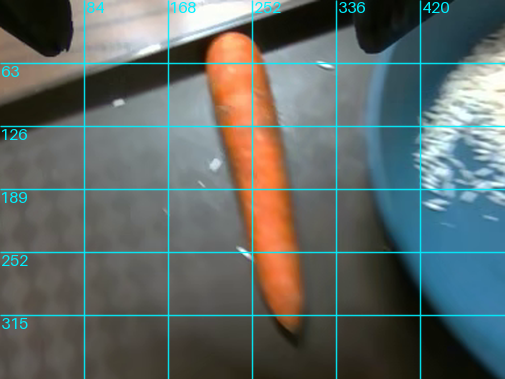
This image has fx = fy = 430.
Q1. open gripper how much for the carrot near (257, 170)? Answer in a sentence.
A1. The width of the carrot near (257, 170) is 23 mm.

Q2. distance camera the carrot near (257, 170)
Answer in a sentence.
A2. Seen from the camera, the carrot near (257, 170) lies at a depth of 181 mm.

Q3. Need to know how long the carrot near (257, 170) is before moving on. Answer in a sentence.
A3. The longest side of the carrot near (257, 170) is approximately 143 mm.

